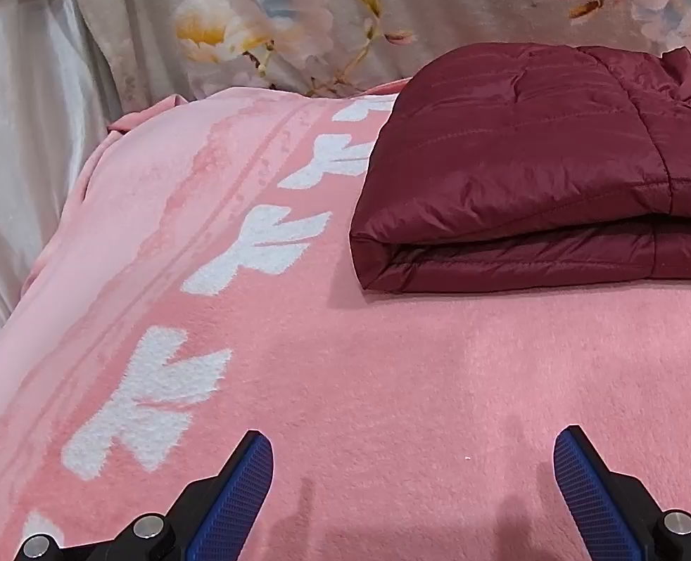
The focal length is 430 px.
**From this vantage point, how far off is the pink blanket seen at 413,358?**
~7.3 inches.

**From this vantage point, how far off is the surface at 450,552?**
~4.4 inches.

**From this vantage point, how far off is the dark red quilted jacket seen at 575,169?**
~6.6 inches.

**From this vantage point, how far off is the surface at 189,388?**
~8.4 inches.

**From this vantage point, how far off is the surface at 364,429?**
~6.4 inches.

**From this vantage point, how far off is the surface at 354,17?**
~21.0 inches.

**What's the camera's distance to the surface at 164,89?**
~26.3 inches.

